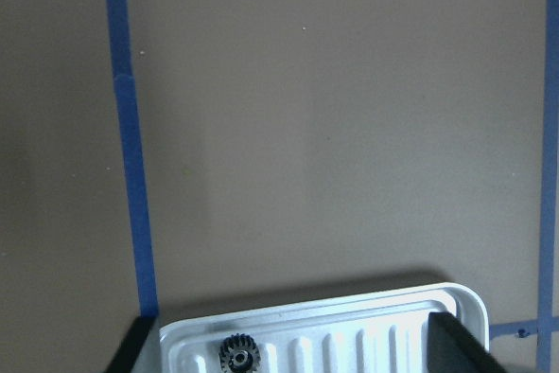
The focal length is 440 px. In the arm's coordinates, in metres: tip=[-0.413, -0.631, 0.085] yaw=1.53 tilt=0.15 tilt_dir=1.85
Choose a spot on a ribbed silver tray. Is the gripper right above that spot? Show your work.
Ribbed silver tray: at (358, 343)
Where the gripper would land: (260, 263)
Error right in the picture ≈ 0.056 m
Error up in the picture ≈ -0.050 m
Picture right, in the arm's axes = (cos(yaw), sin(yaw)) = (cos(1.53), sin(1.53)) = (0.041, 0.999)
Picture up, in the arm's axes = (-sin(yaw), cos(yaw)) = (-0.999, 0.041)
Move = error right × picture right + error up × picture up = 0.056 × (0.041, 0.999) + (-0.050) × (-0.999, 0.041) = (0.052, 0.054) m
New position = tip + move = (-0.413, -0.631) + (0.052, 0.054) = (-0.361, -0.577) m
Length of the move = √(0.052² + 0.054²) = 0.075 m
Lined up (within 0.02 m)? 0.075 ≥ 0.02, so no
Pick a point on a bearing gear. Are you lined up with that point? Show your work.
Bearing gear: at (240, 355)
Where the gripper would land: (260, 263)
Error right in the picture ≈ -0.013 m
Error up in the picture ≈ -0.049 m
Picture right, in the arm's axes = (cos(yaw), sin(yaw)) = (cos(1.53), sin(1.53)) = (0.041, 0.999)
Picture up, in the arm's axes = (-sin(yaw), cos(yaw)) = (-0.999, 0.041)
Move = error right × picture right + error up × picture up = -0.013 × (0.041, 0.999) + (-0.049) × (-0.999, 0.041) = (0.048, -0.015) m
New position = tip + move = (-0.413, -0.631) + (0.048, -0.015) = (-0.365, -0.646) m
Length of the move = √(0.048² + (-0.015)²) = 0.050 m
Lined up (within 0.02 m)? 0.050 ≥ 0.02, so no
